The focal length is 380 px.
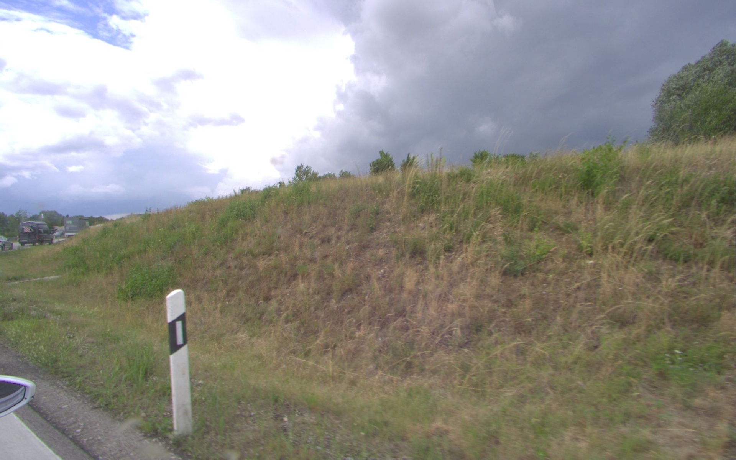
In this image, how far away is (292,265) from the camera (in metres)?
8.45

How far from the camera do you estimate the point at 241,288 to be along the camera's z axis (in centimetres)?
851

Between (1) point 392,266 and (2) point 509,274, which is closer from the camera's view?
(2) point 509,274

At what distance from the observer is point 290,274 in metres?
8.33

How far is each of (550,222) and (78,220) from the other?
7539 centimetres

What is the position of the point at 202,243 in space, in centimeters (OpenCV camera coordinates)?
(-527, 19, 1197)

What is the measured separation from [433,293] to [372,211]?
3306 millimetres

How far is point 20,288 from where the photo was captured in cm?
1162

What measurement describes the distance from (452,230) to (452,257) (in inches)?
29.5

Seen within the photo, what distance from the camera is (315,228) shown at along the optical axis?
9764mm

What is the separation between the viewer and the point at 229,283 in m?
9.04

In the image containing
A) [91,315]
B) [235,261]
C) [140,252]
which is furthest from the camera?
[140,252]

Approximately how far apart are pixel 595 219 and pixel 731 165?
2435 millimetres

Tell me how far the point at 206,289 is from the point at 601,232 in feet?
27.8

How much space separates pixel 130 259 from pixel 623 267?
1495 cm

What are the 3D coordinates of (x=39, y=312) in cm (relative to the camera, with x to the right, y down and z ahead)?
(-674, 149, 771)

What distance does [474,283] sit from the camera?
19.5 feet

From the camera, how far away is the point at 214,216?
13.7m

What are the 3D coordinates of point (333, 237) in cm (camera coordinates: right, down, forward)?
(-84, 1, 906)

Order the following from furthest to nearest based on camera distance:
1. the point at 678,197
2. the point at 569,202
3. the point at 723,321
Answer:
1. the point at 569,202
2. the point at 678,197
3. the point at 723,321

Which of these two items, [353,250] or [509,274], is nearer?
[509,274]

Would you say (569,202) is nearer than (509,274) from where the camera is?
No

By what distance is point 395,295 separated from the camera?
20.3 ft
